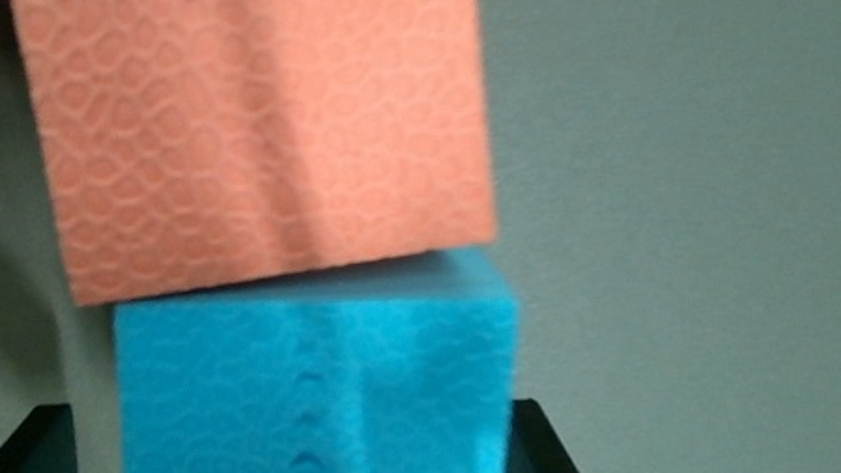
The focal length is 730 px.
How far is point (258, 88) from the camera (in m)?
0.093
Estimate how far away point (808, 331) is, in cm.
18.7
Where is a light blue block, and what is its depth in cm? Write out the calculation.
Location: (314, 419)
Endpoints: (124, 420), (507, 420)
Size in the image = 507 - 124 = 383 px
Real size ≈ 5.6 cm
Depth = focal length * real size / size in the image = 730 * 5.6 / 383 = 10.7 cm
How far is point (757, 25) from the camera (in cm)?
16.6
